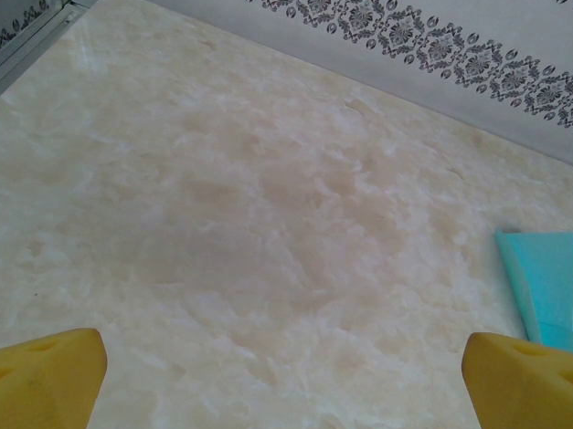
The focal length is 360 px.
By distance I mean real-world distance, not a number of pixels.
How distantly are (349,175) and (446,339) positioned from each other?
0.648 feet

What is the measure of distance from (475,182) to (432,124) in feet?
0.341

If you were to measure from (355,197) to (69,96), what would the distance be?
319mm

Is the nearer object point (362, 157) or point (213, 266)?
point (213, 266)

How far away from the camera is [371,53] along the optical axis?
517 mm

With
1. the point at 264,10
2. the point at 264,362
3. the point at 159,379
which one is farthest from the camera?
the point at 264,10

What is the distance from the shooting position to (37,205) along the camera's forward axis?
0.294 m

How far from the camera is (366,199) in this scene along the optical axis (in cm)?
40.6

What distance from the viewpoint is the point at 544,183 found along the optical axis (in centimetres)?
52.5

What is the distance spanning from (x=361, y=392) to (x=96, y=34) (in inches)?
18.87

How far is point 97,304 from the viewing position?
26.8 centimetres

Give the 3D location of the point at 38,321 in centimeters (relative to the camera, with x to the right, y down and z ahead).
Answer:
(-17.7, 7.7, 25.1)

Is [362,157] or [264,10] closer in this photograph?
[362,157]

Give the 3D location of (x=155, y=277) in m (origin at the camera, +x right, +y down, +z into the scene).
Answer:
(-0.107, 0.051, 0.292)

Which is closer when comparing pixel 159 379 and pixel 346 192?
pixel 159 379

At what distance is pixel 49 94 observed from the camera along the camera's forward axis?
14.05 inches

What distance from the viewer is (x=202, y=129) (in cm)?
39.2

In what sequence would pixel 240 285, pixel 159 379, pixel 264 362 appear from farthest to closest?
pixel 240 285, pixel 264 362, pixel 159 379

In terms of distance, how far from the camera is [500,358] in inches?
3.15

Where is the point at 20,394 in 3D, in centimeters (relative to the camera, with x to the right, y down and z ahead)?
(-4.9, 3.3, 6.5)

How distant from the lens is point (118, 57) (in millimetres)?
412

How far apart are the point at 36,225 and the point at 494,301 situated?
444mm

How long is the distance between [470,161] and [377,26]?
223mm
